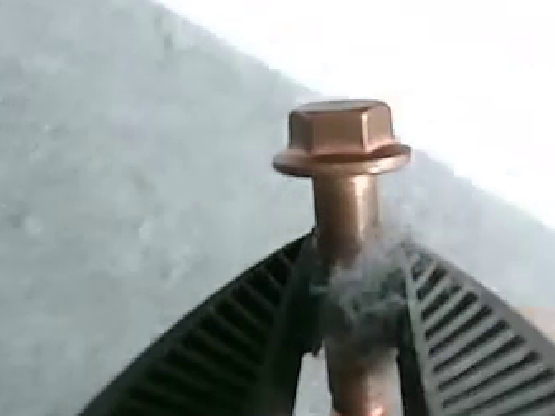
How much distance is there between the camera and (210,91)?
41.1 centimetres

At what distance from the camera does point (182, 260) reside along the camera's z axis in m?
0.311

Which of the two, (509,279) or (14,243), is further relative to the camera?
(509,279)

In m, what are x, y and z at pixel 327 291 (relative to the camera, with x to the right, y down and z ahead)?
(0.008, 0.013, 0.117)

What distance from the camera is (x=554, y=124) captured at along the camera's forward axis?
57.4cm

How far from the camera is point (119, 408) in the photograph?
9.5 cm

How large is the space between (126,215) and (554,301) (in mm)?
317

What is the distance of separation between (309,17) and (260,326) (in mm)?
392

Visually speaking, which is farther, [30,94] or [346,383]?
[30,94]

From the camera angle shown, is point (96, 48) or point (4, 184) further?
point (96, 48)

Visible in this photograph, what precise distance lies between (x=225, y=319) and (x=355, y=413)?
0.082 ft

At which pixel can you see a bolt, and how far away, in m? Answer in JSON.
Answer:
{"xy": [342, 151], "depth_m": 0.110}

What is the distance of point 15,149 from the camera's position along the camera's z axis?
29.9 centimetres

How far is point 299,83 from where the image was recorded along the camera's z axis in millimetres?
483

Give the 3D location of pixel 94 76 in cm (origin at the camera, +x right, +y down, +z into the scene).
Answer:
(-8.5, -6.2, 35.9)

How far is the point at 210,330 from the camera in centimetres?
10.9

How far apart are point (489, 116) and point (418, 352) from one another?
1.603 ft

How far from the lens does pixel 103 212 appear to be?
303 millimetres
